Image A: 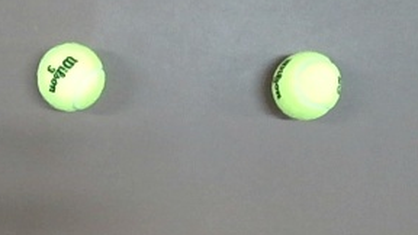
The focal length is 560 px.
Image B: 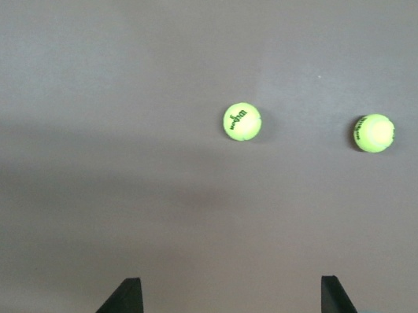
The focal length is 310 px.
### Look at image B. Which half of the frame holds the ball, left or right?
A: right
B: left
A

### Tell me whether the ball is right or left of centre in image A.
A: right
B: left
B

